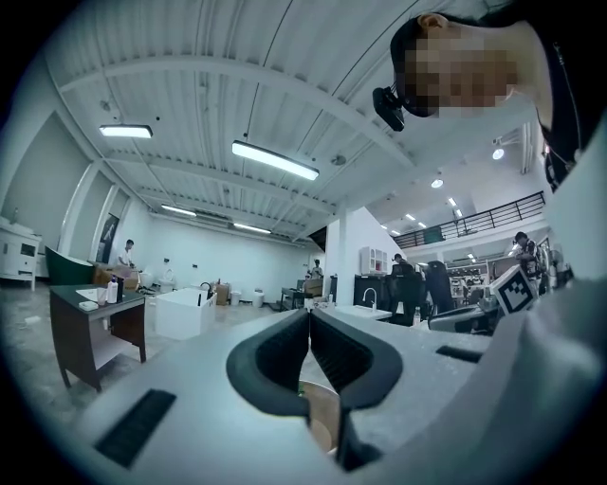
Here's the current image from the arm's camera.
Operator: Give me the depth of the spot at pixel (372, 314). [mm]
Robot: Estimated at 1617 mm.
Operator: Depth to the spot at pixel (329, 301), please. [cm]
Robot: 238.4 cm, roughly.
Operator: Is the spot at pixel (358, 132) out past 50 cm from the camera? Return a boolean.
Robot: True
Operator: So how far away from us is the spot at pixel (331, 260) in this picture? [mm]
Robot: The depth is 3355 mm.
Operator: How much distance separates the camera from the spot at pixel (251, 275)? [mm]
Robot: Estimated at 4640 mm.
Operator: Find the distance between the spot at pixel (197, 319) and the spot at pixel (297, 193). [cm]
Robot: Just about 276.8 cm.
